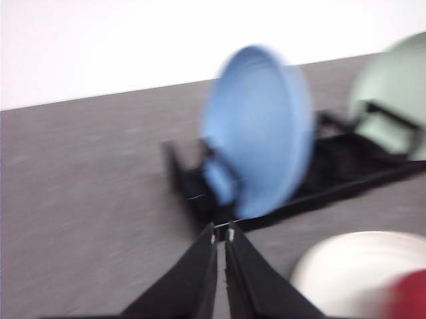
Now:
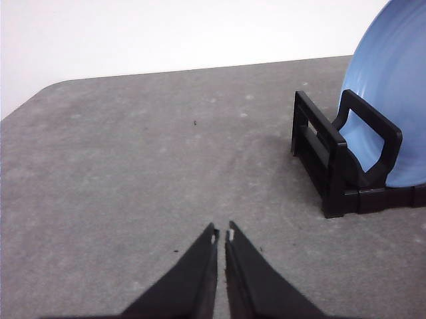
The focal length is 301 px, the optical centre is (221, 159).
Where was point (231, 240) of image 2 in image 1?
on the gripper
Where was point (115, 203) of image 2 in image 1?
[2, 273]
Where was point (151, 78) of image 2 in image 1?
[28, 113]
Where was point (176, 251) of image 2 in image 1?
[69, 311]
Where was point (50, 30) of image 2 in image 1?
out of view
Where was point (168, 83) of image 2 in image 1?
[48, 119]
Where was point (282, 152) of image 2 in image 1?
[164, 190]
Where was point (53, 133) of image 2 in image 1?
out of view
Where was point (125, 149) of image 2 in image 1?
[5, 208]
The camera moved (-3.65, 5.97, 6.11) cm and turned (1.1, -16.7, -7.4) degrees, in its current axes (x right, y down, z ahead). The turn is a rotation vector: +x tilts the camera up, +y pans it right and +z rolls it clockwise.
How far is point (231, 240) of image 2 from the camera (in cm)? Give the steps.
Same point in image 1: it moves with the camera, so can't triangulate
Depth ≈ 10.6 cm
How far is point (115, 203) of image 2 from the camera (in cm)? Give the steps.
Same point in image 1: (2, 273)
Lens distortion: small
Corrected for the turn = (2, 273) rotated by (-1.1, 16.7, 7.4) degrees = (104, 242)
Shift in y = 242 − 203 = 39 px
Pixels from centre = 242 − 159 = 83 px
Depth = (focal length × move down − pixels from centre × move ahead) ÷ shift = (301 × 5.97 − 83 × 6.11) ÷ 39 = (1796.97 − 507.13) ÷ 39 = 1289.84 ÷ 39 = 33.1 cm
